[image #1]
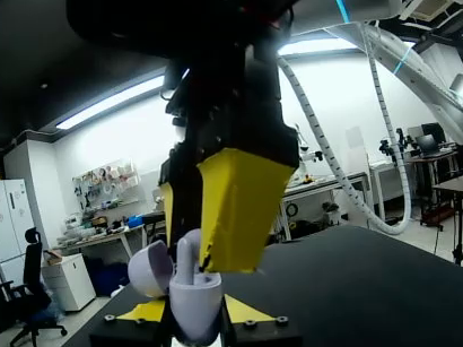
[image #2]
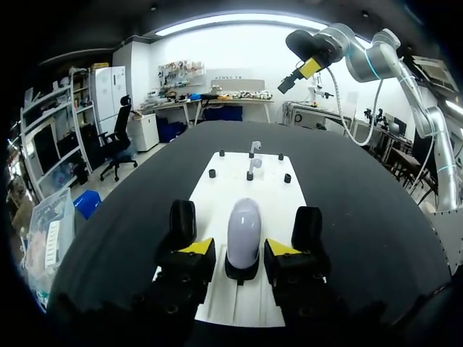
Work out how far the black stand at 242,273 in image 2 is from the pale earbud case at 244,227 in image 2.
Roughly 0.04 m in a straight line.

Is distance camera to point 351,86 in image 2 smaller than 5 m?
yes

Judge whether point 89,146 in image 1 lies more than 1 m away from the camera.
yes

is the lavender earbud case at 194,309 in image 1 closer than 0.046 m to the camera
no

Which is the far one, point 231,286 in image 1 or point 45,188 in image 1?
My answer is point 45,188 in image 1.

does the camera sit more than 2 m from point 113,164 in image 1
yes

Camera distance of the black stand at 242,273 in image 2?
That's 0.10 m.

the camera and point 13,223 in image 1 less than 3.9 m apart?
yes

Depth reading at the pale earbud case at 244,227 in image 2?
Close to 0.09 m.

